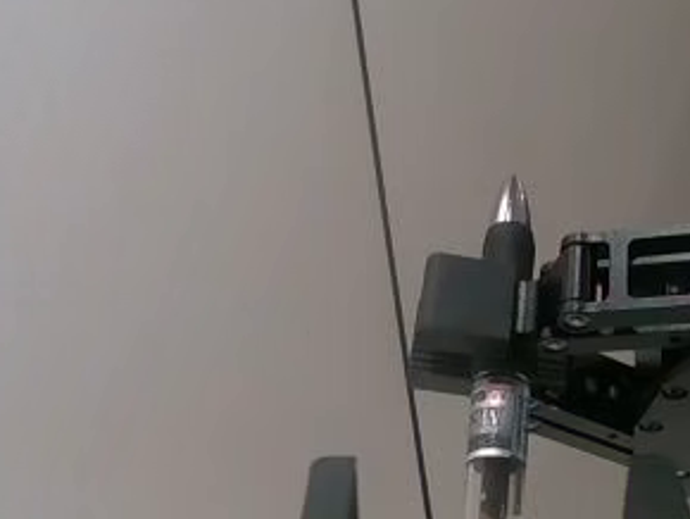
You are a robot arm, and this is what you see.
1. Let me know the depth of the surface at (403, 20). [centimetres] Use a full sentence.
The camera sees the surface at (403, 20) at a depth of 51.1 centimetres.
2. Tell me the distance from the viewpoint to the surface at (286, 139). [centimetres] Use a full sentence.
Looking through the camera, the surface at (286, 139) is about 46.5 centimetres away.
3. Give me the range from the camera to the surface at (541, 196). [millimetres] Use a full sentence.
The surface at (541, 196) has a depth from the camera of 563 millimetres.
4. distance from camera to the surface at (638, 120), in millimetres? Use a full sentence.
The depth of the surface at (638, 120) is 623 millimetres.
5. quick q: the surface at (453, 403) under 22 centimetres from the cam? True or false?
false
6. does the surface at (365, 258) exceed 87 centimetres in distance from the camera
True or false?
false
